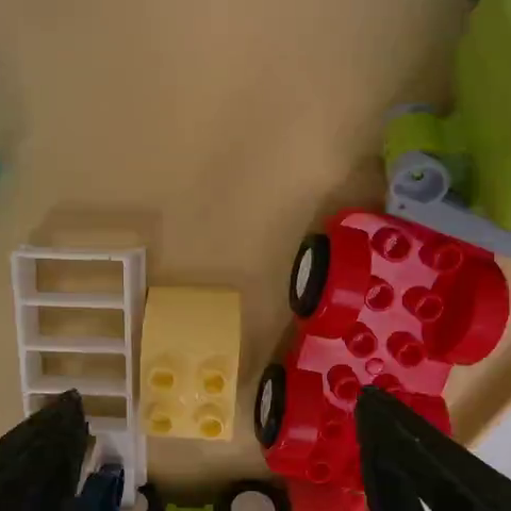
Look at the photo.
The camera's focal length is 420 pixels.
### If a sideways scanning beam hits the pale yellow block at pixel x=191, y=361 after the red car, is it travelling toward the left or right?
Left

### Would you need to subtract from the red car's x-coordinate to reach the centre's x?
Yes

